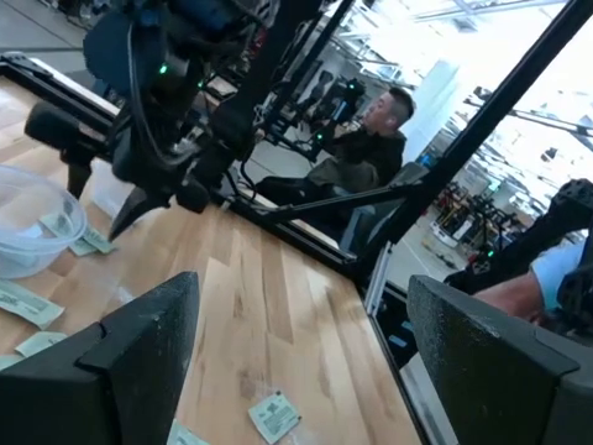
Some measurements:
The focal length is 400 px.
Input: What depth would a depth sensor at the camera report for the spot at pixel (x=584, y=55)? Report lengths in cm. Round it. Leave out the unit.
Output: 330
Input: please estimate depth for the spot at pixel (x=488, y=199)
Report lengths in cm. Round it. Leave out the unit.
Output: 367
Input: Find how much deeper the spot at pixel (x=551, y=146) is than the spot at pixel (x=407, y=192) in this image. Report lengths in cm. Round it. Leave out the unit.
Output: 283
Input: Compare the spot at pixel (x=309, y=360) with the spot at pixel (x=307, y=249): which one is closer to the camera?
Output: spot at pixel (x=309, y=360)
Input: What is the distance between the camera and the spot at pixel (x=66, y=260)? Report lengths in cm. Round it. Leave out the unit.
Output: 37
